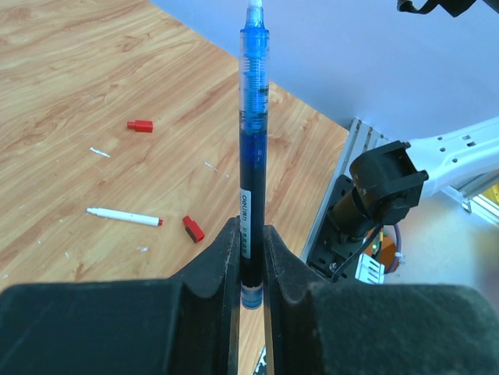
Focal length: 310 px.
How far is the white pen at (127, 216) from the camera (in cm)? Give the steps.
Actual size ≈ 8.4 cm
Endpoints: (86, 210), (162, 222)
Apparent size = √((162 − 86)² + (222 − 210)²) = 77 px
Depth = focal length × actual size / apparent size = 310 × 8.4 / 77 = 33.8 cm
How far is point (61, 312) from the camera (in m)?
0.03
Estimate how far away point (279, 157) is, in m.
0.51
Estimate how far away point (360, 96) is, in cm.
65.4
